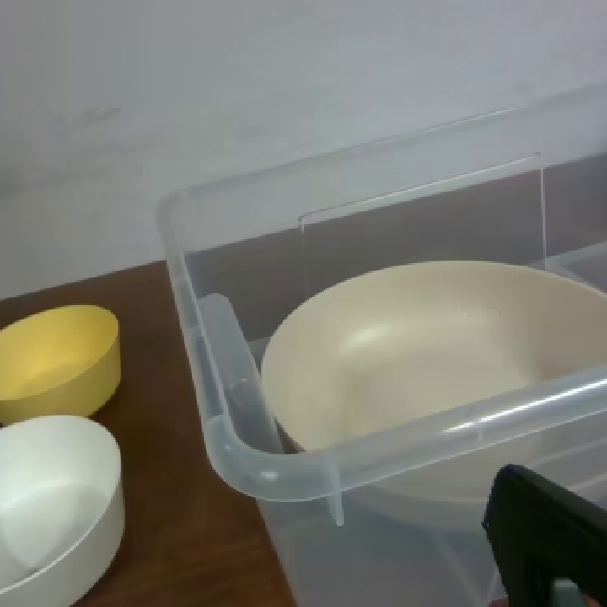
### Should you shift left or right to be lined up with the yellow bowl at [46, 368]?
left

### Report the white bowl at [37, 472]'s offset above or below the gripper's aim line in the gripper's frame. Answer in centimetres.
17.1 down

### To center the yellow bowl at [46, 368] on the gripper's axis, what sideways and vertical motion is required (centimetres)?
15.3 to the left, 17.1 down

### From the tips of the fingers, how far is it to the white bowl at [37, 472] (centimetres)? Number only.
28.1

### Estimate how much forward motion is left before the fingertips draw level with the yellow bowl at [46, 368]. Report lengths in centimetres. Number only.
30.7

